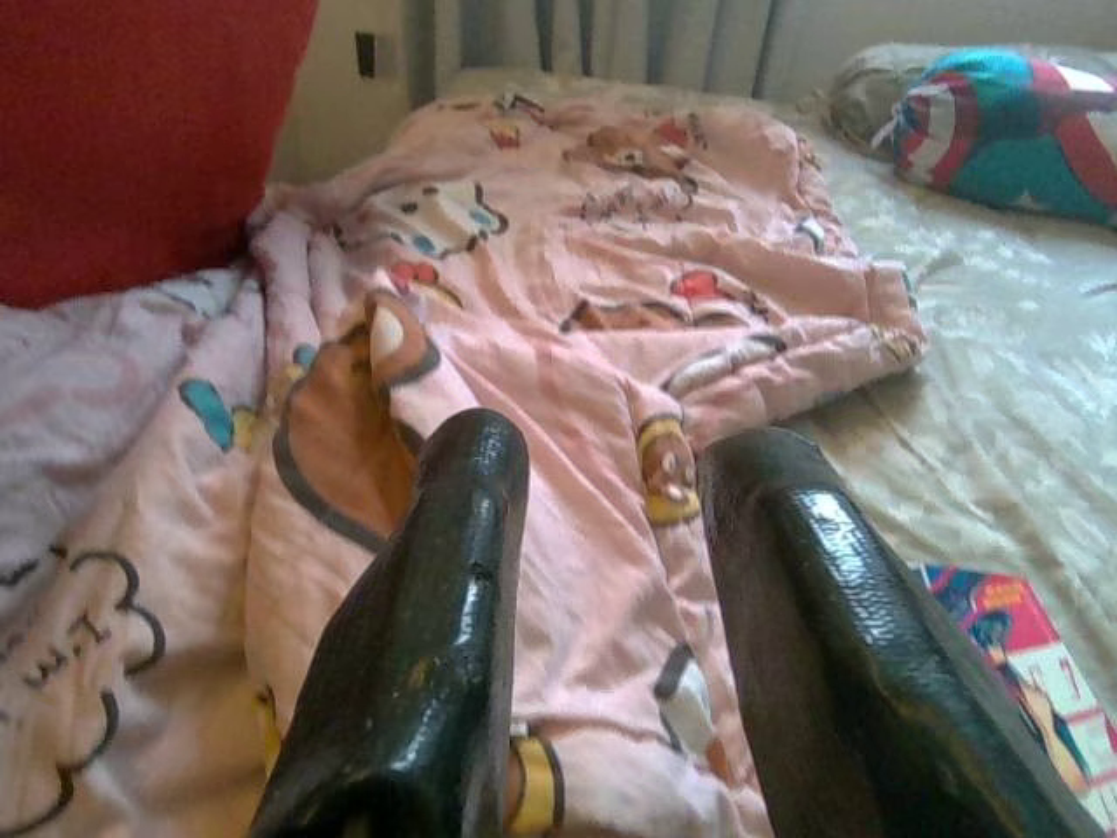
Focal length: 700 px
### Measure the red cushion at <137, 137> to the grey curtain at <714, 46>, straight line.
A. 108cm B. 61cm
A

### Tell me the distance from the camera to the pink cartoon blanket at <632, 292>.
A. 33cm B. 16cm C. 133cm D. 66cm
D

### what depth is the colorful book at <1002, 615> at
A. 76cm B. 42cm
B

